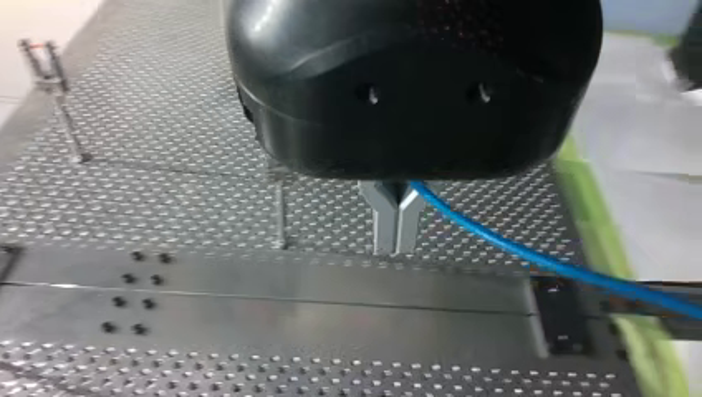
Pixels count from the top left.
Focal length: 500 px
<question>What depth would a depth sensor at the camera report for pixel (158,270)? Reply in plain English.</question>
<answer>Estimated at 558 millimetres.</answer>
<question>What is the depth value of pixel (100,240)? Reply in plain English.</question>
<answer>The camera is 580 millimetres from pixel (100,240).</answer>
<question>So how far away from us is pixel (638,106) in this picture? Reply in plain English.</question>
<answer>Looks like 883 millimetres.</answer>
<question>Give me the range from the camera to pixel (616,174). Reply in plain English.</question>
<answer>Depth: 739 millimetres.</answer>
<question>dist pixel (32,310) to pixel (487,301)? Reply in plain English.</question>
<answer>roughly 479 millimetres</answer>
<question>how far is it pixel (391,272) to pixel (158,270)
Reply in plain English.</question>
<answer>That's roughly 261 millimetres.</answer>
